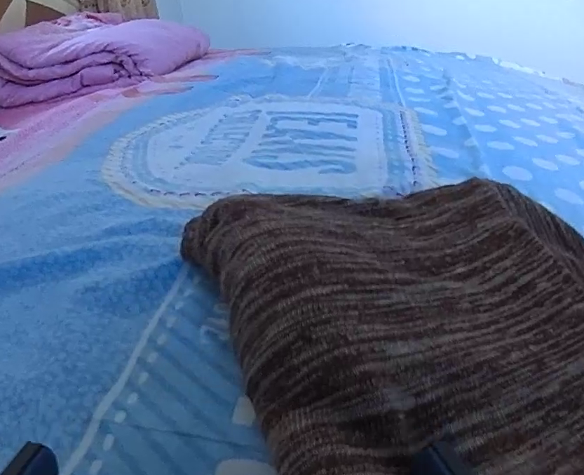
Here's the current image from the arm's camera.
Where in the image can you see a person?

Not in view

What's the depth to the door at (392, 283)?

Not in view

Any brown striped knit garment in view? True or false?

True

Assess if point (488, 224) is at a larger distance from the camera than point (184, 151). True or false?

False

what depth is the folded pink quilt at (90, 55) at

Around 801 millimeters

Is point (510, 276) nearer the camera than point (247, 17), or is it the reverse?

Point (510, 276)

